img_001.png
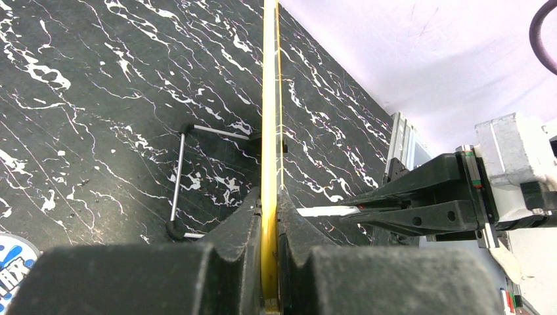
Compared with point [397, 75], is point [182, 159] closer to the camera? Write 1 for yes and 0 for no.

1

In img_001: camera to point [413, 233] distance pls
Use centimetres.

Estimated at 28.4 cm.

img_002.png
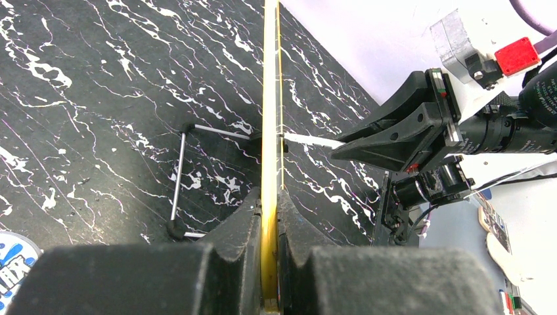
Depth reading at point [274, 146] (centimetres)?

Its depth is about 13.0 cm.

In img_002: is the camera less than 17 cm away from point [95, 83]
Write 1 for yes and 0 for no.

0

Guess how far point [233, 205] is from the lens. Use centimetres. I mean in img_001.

38.6 cm, roughly.

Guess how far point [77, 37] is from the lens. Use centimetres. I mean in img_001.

It's about 35.9 cm away.

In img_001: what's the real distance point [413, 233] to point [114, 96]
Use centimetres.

I'd say 38.0 cm.

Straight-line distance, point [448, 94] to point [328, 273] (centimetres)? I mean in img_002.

26.8 cm or so.

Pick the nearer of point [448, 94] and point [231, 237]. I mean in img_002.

Looks like point [231, 237].

